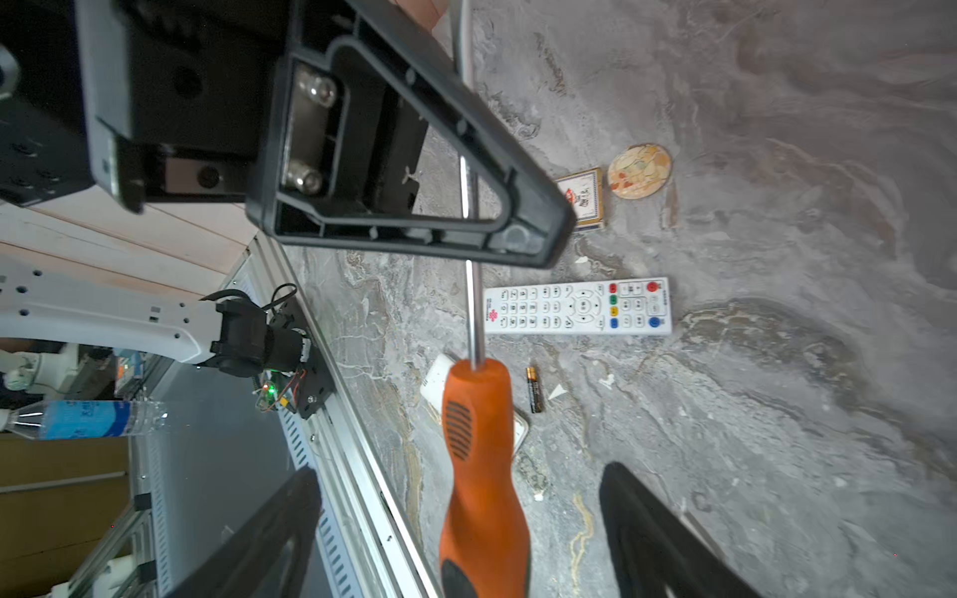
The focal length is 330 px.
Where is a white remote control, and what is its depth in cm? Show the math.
Position in the image: (613, 306)
Edge pixels: (577, 282), (578, 334)
Span in the image = sqrt((578 - 577)**2 + (334 - 282)**2) = 52 px
Real span ~ 4.8 cm
Depth = focal length * real span / span in the image = 330 * 4.8 / 52 = 30.5 cm
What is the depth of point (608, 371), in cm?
31.9
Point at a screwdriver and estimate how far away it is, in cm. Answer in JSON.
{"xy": [483, 544], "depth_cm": 9.9}
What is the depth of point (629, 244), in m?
0.34
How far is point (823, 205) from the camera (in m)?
0.27
